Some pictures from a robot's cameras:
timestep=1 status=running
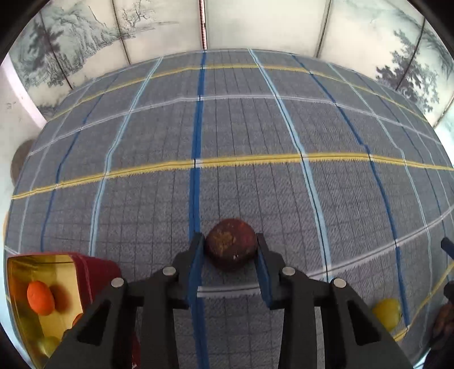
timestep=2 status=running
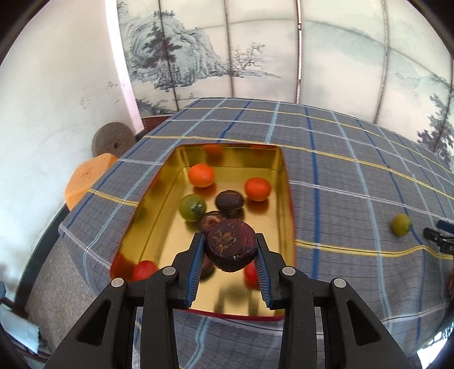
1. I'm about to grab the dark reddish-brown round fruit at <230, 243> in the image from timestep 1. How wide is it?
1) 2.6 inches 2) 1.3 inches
2
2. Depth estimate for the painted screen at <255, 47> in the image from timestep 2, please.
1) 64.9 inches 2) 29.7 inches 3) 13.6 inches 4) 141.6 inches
2
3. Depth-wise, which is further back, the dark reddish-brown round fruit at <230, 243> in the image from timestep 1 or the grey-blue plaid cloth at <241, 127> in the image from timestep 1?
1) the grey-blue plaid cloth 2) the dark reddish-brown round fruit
1
